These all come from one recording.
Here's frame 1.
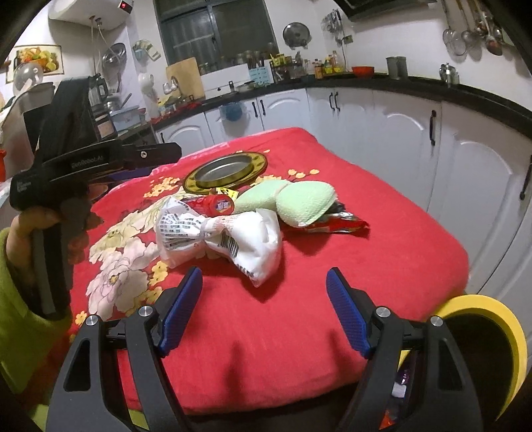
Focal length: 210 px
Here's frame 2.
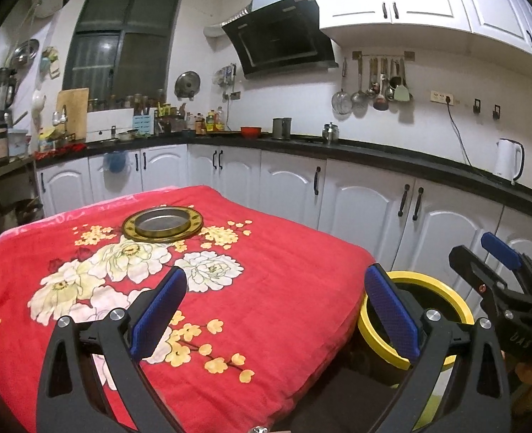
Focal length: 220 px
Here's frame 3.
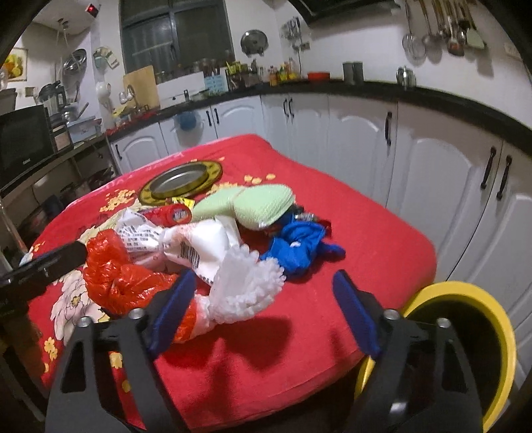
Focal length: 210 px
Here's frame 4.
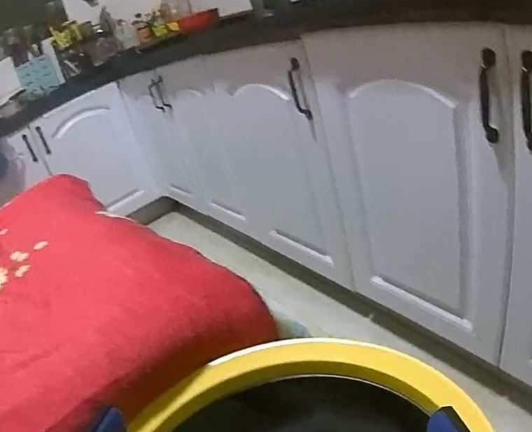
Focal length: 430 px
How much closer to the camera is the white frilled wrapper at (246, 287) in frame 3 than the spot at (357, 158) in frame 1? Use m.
0.984 meters
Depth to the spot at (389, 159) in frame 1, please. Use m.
0.793 meters
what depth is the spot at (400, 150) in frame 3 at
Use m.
0.573 meters
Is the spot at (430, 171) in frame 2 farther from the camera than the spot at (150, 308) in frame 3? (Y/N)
Y
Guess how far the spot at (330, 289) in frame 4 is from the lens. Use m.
1.175 meters
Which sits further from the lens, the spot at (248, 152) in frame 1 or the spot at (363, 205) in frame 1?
the spot at (248, 152) in frame 1
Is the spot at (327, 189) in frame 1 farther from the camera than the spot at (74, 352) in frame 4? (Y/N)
N
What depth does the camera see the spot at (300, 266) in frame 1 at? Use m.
0.212 meters
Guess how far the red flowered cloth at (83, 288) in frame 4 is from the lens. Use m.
0.369 meters
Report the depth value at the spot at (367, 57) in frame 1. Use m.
1.089 meters
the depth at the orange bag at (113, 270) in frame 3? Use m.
0.134 meters
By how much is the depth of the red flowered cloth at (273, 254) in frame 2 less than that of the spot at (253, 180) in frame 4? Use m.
0.759 meters
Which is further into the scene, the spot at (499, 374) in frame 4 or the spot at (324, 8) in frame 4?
the spot at (499, 374) in frame 4
